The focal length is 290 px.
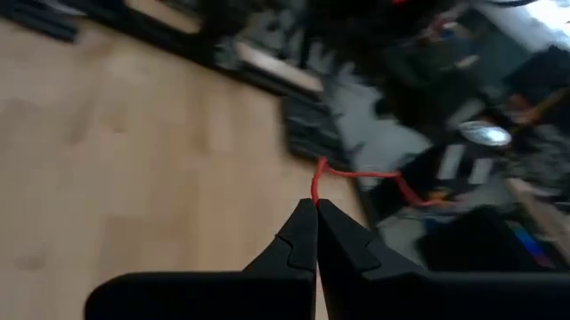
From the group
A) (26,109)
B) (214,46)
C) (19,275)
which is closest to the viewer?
(19,275)

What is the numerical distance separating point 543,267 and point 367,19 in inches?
89.43

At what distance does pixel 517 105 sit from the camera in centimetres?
225.4

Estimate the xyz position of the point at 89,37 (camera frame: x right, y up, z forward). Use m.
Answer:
(-0.334, 0.209, 0.482)

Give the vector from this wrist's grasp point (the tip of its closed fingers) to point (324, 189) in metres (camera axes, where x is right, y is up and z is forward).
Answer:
(0.067, -0.040, 0.494)

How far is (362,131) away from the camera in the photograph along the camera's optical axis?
299.5 centimetres

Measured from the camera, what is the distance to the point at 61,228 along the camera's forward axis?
0.30m

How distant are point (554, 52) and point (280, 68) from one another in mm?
2448

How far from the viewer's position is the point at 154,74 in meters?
0.52

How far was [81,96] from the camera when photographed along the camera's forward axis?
40.7 cm

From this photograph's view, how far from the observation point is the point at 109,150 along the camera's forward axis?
382mm

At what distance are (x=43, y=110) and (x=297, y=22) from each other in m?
2.70

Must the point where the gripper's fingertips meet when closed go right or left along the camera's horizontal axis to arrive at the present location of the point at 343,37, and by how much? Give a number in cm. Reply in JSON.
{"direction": "right", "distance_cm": 5.4}

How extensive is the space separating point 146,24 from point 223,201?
391 millimetres

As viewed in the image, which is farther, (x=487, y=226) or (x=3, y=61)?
(x=487, y=226)

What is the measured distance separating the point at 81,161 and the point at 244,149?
25.4 centimetres

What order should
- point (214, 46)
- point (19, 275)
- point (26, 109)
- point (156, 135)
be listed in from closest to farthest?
1. point (19, 275)
2. point (26, 109)
3. point (156, 135)
4. point (214, 46)

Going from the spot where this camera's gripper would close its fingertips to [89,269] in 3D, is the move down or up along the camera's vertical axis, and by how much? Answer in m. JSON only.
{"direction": "down", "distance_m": 0.092}

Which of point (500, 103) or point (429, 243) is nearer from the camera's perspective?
point (429, 243)

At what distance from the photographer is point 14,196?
293 mm

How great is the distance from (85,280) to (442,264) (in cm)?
218.0

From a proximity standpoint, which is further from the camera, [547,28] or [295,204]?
[547,28]

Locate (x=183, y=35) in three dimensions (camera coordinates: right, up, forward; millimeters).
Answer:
(-222, 270, 612)

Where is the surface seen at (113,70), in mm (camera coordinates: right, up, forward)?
(-285, 149, 470)

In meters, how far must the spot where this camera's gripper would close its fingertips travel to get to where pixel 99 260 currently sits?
0.30

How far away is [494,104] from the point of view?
2.43m

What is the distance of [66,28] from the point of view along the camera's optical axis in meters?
0.46
